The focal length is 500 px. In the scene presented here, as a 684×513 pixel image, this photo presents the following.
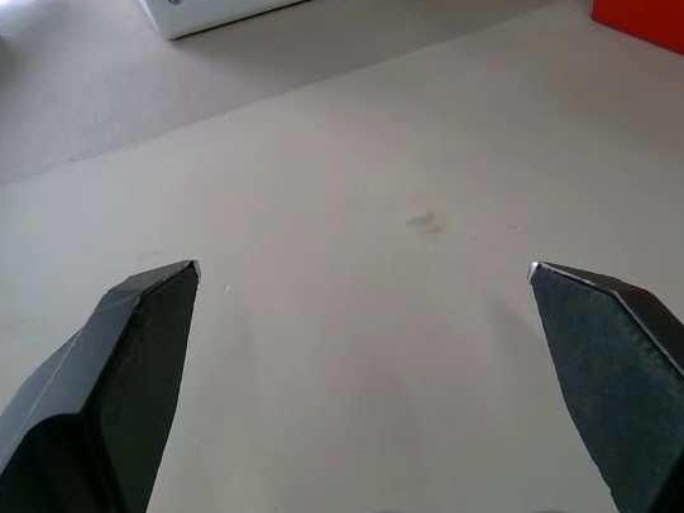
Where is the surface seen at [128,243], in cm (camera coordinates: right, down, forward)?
(-7.6, -0.5, 17.4)

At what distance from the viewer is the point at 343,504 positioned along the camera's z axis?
0.360 feet

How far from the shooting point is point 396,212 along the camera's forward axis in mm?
171

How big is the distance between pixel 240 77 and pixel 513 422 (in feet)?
0.68

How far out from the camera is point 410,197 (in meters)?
0.17

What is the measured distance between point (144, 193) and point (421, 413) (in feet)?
0.45

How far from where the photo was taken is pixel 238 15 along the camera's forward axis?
291mm

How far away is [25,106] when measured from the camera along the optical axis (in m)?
0.26

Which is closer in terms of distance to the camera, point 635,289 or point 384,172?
point 635,289

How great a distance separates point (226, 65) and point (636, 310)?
0.791 feet

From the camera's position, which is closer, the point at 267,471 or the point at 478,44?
the point at 267,471

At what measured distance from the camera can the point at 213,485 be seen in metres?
0.11

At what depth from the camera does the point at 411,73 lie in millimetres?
232

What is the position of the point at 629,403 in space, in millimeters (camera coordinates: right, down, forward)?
(42, 21, 73)

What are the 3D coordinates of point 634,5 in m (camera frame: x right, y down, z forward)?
(0.131, -0.113, 0.226)

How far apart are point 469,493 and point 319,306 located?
63 mm

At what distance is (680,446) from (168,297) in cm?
7.8

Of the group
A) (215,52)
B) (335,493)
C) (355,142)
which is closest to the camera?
(335,493)

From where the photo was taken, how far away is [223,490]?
11.0cm

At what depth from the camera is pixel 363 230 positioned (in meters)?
0.17

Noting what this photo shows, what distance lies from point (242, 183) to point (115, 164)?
6.2cm

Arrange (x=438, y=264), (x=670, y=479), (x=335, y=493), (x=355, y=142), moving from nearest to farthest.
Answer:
(x=670, y=479) → (x=335, y=493) → (x=438, y=264) → (x=355, y=142)

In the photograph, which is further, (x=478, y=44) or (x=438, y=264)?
(x=478, y=44)
